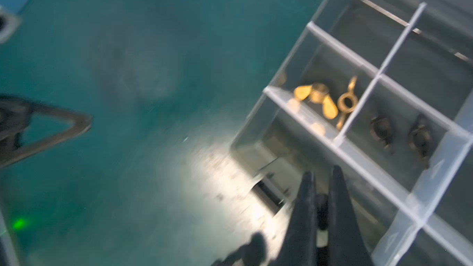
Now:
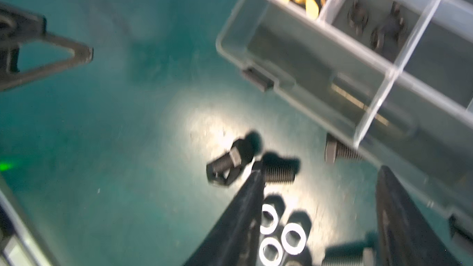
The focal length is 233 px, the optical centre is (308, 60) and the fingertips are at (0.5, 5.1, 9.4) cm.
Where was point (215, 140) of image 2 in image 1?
[220, 239]
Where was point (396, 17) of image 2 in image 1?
[422, 132]
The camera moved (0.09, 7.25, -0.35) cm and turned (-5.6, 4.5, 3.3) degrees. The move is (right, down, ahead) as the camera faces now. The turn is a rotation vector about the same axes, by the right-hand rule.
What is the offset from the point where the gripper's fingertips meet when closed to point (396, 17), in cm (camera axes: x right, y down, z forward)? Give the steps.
Same point in image 1: (422, 132)
Lens distortion: small, but non-square pixels can throw off triangulation
Depth ~ 22.6 cm
Right of the camera ~ 8.5 cm
Down from the camera ~ -3.8 cm
From the fingertips = (right, down, depth) - fingertips = (8.5, -3.8, 22.6) - (0.5, 5.1, 9.4) = (8.0, -8.9, 13.2) cm
Between the fingers? no
